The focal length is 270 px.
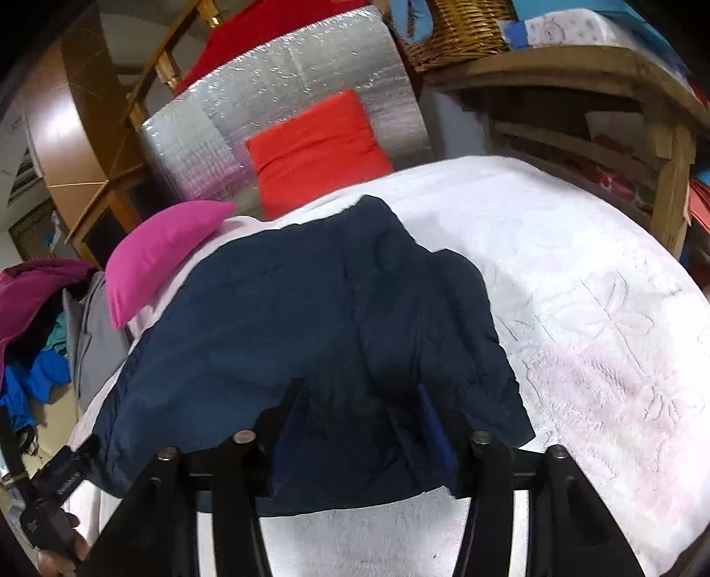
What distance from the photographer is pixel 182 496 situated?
0.167 ft

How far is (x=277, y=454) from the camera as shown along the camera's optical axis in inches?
2.90

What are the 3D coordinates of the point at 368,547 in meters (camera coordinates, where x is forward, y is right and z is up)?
(0.118, 0.006, -0.141)

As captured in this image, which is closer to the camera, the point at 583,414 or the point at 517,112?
the point at 583,414

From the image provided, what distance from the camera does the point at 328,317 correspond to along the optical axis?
7.91 inches

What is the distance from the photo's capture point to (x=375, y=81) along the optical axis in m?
0.634

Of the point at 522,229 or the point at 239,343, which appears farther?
the point at 522,229

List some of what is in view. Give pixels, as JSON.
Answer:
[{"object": "wicker basket", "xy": [461, 26]}]

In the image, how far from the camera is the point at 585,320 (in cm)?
16.6

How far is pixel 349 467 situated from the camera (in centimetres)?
13.4

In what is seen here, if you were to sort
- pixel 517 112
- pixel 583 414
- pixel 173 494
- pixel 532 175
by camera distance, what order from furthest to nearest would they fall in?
pixel 517 112
pixel 532 175
pixel 583 414
pixel 173 494

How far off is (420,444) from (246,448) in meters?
0.095

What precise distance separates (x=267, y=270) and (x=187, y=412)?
15.7 centimetres

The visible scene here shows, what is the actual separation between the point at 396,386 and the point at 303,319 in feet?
0.304

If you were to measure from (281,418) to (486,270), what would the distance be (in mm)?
235

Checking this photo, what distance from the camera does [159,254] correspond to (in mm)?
458

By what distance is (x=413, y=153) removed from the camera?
817 millimetres

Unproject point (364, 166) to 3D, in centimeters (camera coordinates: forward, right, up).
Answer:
(65.5, 1.3, 39.0)
